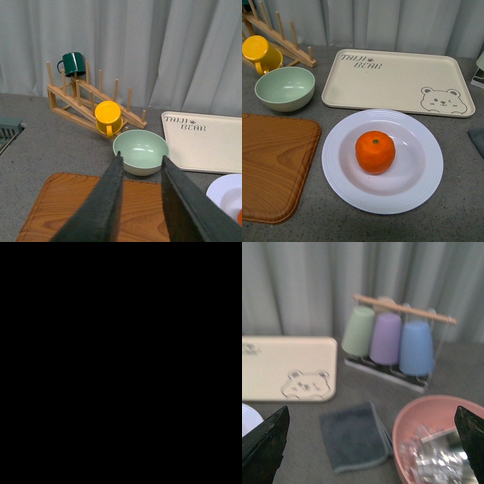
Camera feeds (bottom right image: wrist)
<question>The pink bowl @ (422, 414), left or right of the fingertips, and how much (centimetres)? Round it. Positive means left.</question>
<answer>-12</answer>
<question>Horizontal and vertical move so the jaws point at the grey cloth @ (354, 440) (centimetres)? Round it. Positive means left and down.</question>
<answer>(0, 25)</answer>
<question>How far ahead of the fingertips, in the direction they point, is the pink bowl @ (422, 414) (centimetres)? Round it.</question>
<answer>20</answer>
<question>how much further forward from the fingertips to the grey cloth @ (354, 440)
[centimetres] Round it.</question>
<answer>18</answer>
